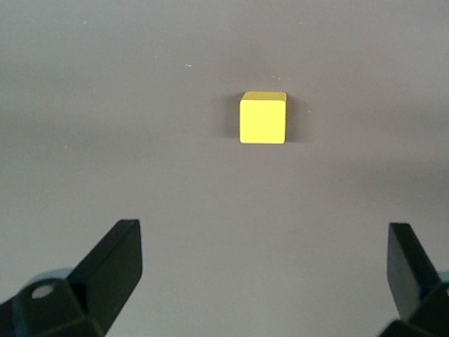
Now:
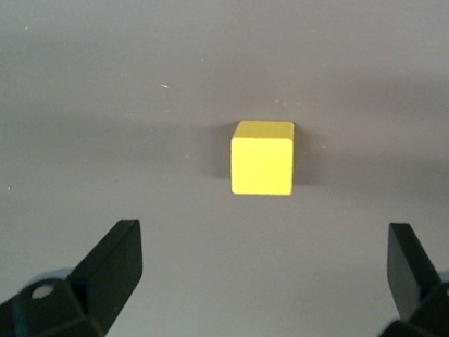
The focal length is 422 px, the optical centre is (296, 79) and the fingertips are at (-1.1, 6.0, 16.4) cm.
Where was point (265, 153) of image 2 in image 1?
[265, 111]
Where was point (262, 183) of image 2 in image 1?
[263, 134]
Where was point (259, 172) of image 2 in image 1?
[261, 126]
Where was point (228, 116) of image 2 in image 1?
[237, 88]
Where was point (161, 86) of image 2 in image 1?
[184, 66]
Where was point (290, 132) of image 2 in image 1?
[284, 97]
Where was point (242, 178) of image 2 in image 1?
[248, 130]
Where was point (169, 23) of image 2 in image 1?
[191, 18]
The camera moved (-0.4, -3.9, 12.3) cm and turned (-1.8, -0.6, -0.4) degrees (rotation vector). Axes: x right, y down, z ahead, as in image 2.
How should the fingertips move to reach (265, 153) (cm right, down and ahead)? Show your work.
In image 1: (265, 111)
Lens distortion: small
Corrected for the turn = (265, 111) rotated by (1.8, 0.6, 0.4) degrees = (269, 97)
Parallax in y = 97 - 153 = -56 px
Pixels from centre = 97 - 79 = 18 px
Depth = (focal length × move down - pixels from centre × move ahead) / parallax = (422 × (-3.9) - 18 × 12.3) / (-56) = (-1645.8 - 221.4) / (-56) = -1867.2 / (-56) = 33.3 cm
Right of the camera = (x - centre x) × depth / focal length = (265 - 296) × 33.3 / 422 = -2.4 cm
Down from the camera = (y - centre y) × depth / focal length = (153 - 79) × 33.3 / 422 = 5.8 cm
From the fingertips = (right, down, depth) - fingertips = (-2.4, 5.8, 33.3) - (-1.1, 6.0, 16.4) = (-1.3, -0.2, 16.9) cm
Between the fingers? no
